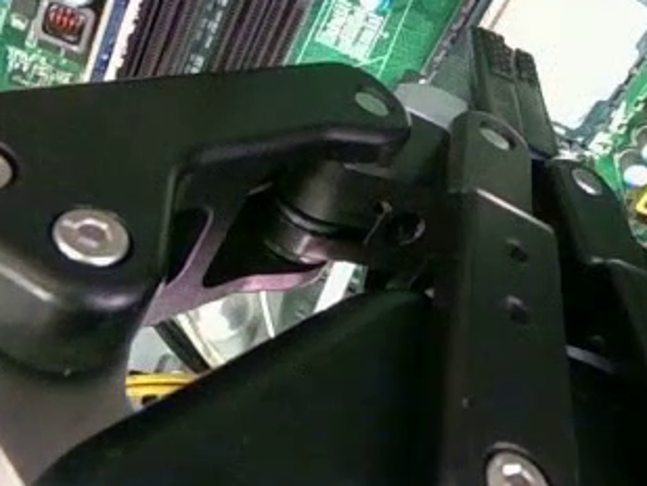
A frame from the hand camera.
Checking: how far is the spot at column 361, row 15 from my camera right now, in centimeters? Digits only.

17.8

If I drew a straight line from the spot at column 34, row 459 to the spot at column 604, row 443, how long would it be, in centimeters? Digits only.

5.1

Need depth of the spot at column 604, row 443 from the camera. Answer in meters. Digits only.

0.082

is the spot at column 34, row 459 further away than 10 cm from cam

nope

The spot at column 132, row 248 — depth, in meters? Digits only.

0.075

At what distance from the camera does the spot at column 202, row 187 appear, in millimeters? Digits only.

94

